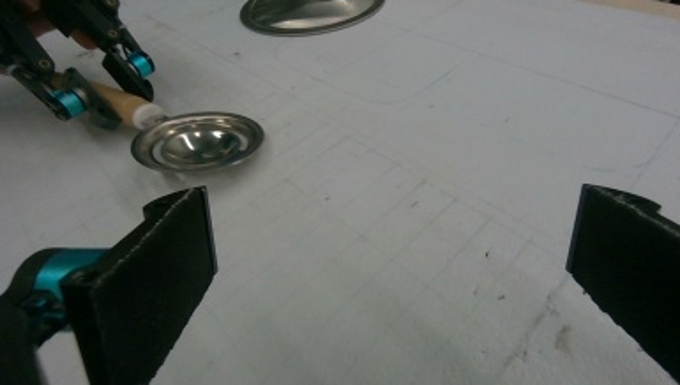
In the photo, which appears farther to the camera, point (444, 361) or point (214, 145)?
point (214, 145)

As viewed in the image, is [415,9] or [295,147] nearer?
[295,147]

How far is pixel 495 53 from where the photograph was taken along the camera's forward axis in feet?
0.925

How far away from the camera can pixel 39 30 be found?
258 millimetres

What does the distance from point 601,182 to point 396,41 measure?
7.50 inches

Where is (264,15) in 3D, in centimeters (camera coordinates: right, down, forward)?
(-7.3, -17.2, 36.9)

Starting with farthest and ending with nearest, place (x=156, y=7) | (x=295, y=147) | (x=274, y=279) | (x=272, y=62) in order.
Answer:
(x=156, y=7) > (x=272, y=62) > (x=295, y=147) > (x=274, y=279)

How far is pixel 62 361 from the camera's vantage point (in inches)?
5.67

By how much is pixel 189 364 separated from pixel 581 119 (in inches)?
9.49

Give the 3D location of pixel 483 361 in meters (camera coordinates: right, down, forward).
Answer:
(0.052, 0.061, 0.138)

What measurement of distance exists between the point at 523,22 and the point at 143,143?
0.302 metres

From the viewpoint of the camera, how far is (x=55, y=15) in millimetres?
246

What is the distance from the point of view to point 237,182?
0.216 meters

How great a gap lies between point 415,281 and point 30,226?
8.05 inches

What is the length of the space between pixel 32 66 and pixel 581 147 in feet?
1.022

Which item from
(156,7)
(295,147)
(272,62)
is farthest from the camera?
(156,7)

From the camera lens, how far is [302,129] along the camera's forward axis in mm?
244

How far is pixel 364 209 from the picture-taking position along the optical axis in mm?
194

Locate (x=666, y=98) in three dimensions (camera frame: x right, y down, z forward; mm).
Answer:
(201, -58, 228)

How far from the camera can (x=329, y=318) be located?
0.511 feet

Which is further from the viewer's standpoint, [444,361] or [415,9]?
[415,9]

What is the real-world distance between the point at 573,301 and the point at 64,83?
11.45 inches

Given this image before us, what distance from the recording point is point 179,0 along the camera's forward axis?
439 mm
